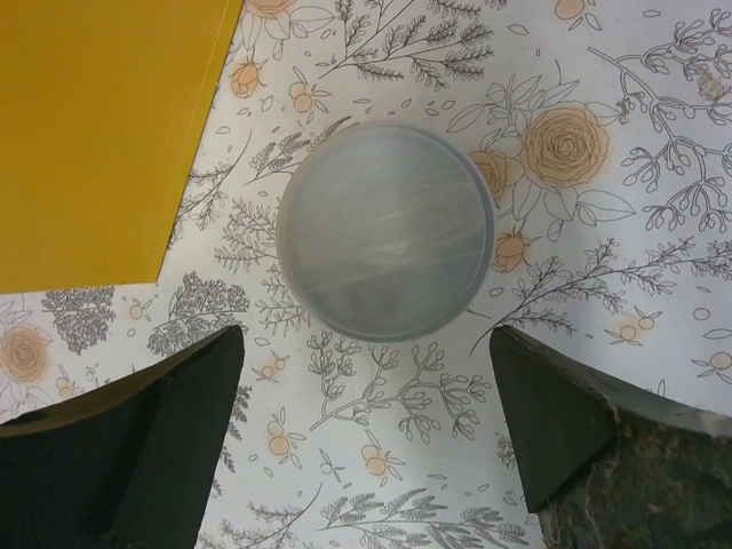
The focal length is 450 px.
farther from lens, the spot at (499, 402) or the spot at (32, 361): the spot at (32, 361)
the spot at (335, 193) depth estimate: 15.1 centimetres
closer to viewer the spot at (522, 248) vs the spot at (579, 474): the spot at (579, 474)
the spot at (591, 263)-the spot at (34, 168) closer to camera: the spot at (34, 168)
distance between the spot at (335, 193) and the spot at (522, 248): 11.1 centimetres
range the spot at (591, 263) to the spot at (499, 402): 8.1 centimetres
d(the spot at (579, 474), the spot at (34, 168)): 21.2 centimetres
